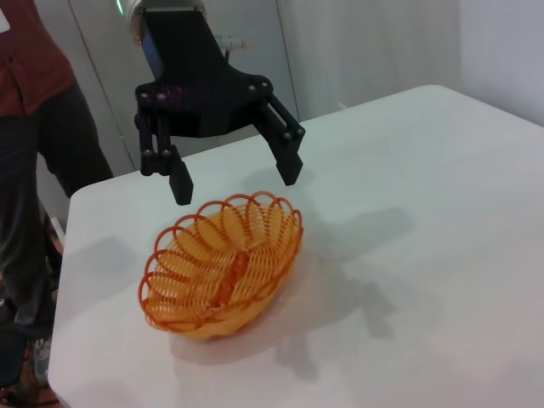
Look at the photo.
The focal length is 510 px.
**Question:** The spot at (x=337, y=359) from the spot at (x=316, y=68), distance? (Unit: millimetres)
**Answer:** 1547 mm.

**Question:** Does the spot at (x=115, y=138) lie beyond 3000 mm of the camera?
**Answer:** No.

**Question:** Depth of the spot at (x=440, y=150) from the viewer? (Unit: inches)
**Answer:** 26.4 in.

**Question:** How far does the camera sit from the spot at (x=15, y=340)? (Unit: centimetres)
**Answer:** 157.2 cm.

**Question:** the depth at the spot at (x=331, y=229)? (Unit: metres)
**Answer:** 0.557 m.

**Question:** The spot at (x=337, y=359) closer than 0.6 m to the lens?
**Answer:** Yes.

